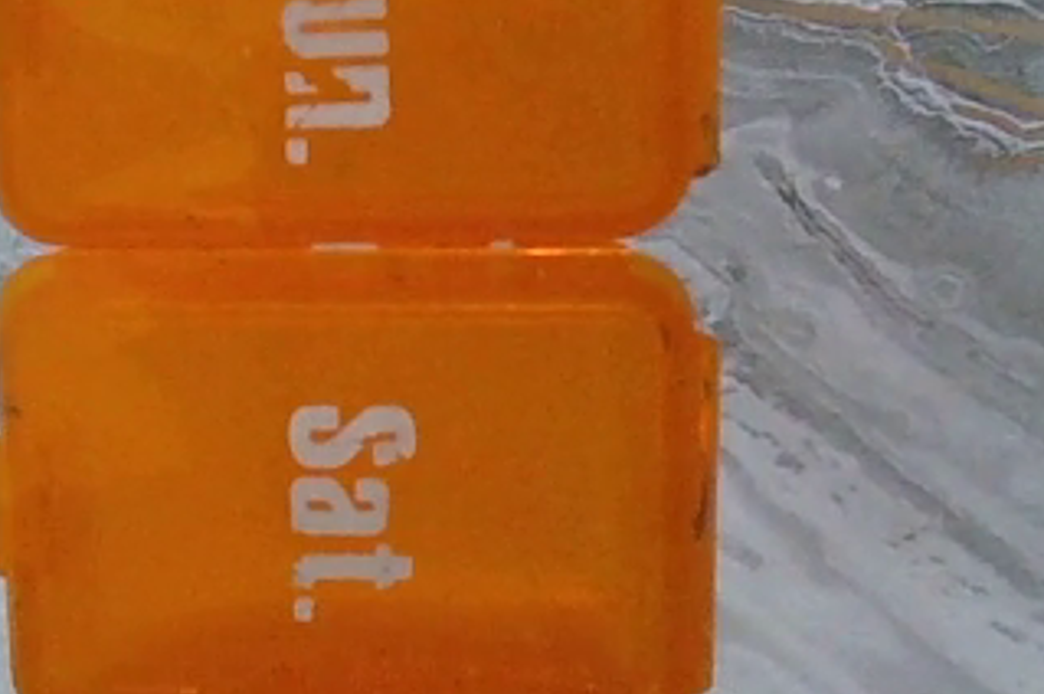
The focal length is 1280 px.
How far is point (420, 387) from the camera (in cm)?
6.9
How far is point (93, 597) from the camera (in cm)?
7.3
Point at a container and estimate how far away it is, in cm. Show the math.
Position in the image: (345, 492)
Edges: (1, 386), (715, 386)
Span in pixels = 715 - 1 = 714 px
Real span ≈ 3.9 cm
Distance from the camera = focal length × real span / span in pixels = 1280 × 3.9 / 714 = 7.0 cm
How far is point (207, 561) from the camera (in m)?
0.072
